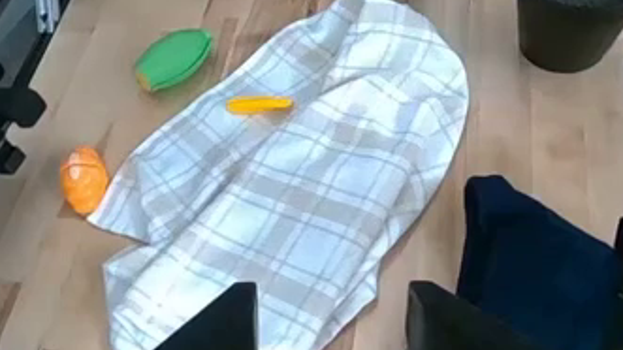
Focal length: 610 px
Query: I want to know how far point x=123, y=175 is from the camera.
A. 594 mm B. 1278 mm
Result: A.
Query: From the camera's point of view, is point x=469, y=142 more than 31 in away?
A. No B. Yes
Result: A.
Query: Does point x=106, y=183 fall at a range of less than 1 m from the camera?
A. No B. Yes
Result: B.
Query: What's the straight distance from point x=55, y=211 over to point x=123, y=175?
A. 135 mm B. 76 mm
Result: B.
